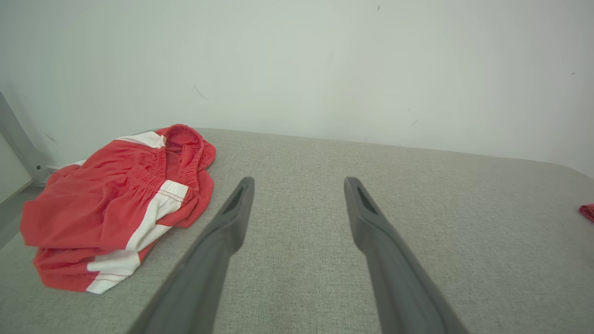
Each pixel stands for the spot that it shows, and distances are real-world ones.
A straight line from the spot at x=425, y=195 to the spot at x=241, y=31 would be 47.4 cm long.
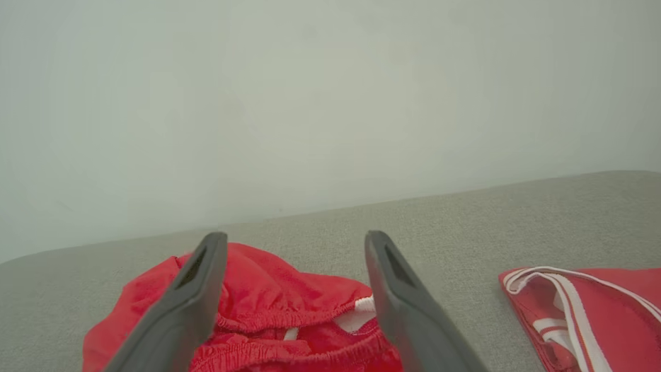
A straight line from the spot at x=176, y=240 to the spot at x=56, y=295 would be 14.8 cm long.
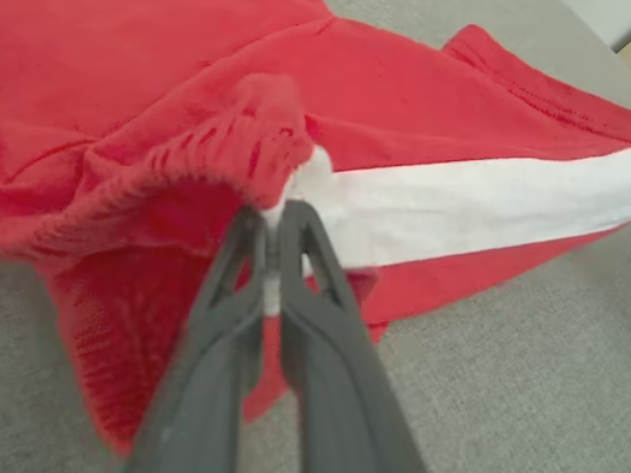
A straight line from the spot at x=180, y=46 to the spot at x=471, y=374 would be 15.8 cm long.
